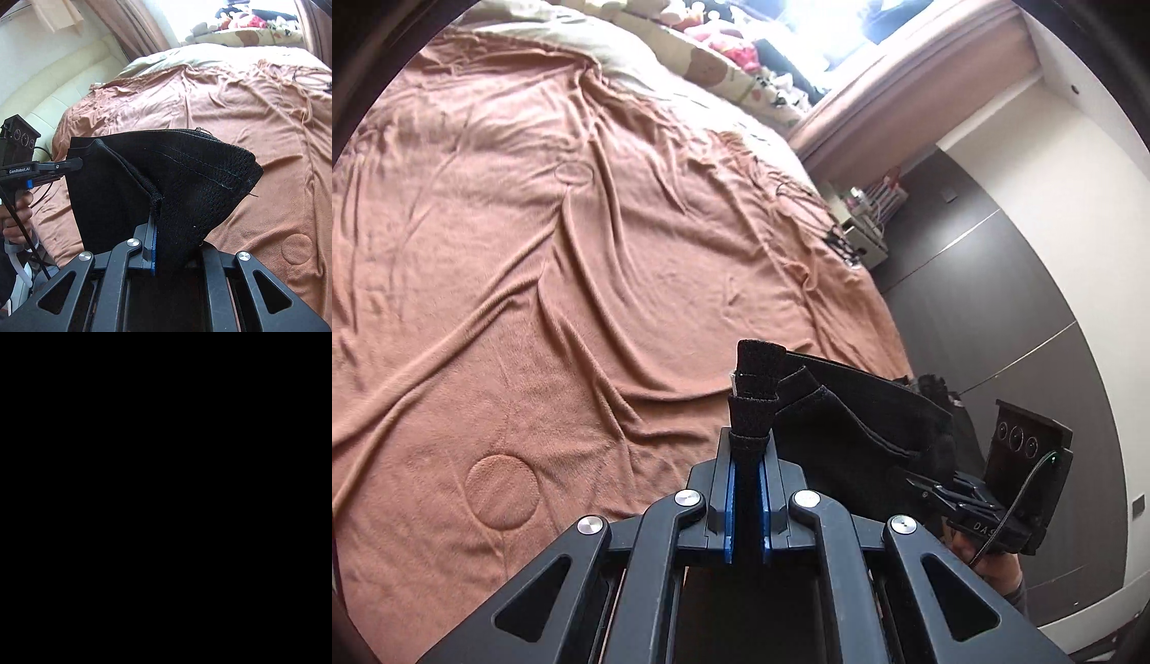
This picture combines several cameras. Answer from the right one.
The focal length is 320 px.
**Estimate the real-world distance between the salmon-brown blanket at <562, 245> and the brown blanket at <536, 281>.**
0.062 meters

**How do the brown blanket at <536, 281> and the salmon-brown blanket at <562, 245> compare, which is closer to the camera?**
the brown blanket

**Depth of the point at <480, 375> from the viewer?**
0.177 meters

